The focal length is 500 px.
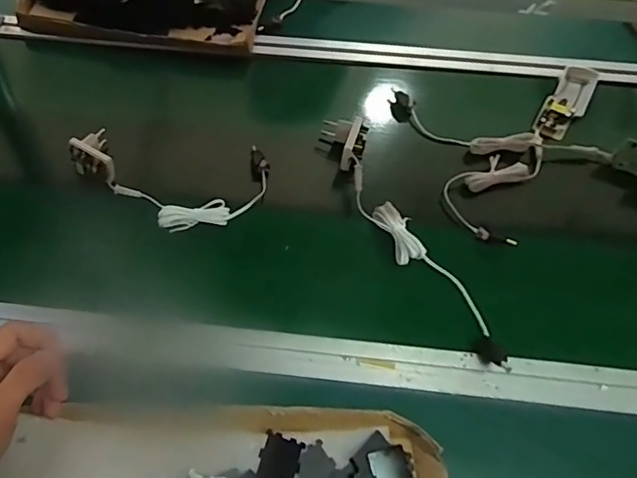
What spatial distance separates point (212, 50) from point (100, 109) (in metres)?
0.296

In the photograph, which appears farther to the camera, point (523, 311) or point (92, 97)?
point (92, 97)

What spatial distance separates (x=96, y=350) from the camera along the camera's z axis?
450 millimetres

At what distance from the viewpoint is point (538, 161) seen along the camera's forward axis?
0.667 metres

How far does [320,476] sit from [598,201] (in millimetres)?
504

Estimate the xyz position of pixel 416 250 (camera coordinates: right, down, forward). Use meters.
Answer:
(0.094, 0.011, 0.551)

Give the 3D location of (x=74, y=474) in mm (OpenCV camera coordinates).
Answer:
(-201, 192, 389)

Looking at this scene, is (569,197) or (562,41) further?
(562,41)

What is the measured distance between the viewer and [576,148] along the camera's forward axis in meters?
0.674

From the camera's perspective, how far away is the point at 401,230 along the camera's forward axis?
563mm

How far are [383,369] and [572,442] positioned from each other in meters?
0.164

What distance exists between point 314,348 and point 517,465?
20.5cm

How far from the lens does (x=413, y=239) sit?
1.819 ft

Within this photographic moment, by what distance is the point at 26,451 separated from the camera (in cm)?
38.2

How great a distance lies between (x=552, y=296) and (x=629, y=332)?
0.280ft

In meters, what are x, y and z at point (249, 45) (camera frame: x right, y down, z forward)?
(-0.100, -0.272, 0.684)

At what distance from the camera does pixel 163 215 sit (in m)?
0.515

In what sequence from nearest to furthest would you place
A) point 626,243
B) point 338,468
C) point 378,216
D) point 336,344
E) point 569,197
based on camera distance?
point 338,468 < point 336,344 < point 378,216 < point 626,243 < point 569,197

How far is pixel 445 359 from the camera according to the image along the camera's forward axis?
515 millimetres

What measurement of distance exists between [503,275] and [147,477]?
0.522m

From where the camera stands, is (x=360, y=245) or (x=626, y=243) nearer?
(x=626, y=243)

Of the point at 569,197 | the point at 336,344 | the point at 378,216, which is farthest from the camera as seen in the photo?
the point at 569,197

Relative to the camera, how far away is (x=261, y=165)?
58.5cm
